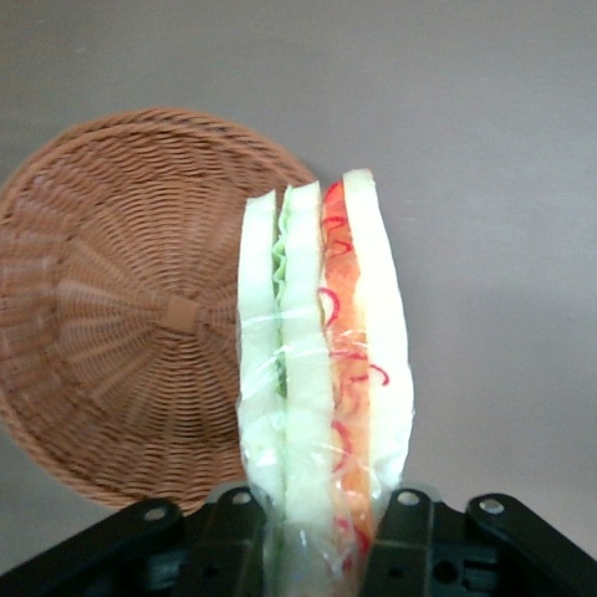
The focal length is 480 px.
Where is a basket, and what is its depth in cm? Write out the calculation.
Pixel: (103, 268)
Edges: (77, 489), (167, 110)
Apparent size = sqrt((167 - 77)^2 + (489 - 110)^2) = 390 px
True size ≈ 27.9 cm
Distance = focal length * true size / apparent size = 480 * 27.9 / 390 = 34.3 cm
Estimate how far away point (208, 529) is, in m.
0.104
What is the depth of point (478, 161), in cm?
37.6
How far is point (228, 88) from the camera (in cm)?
37.5
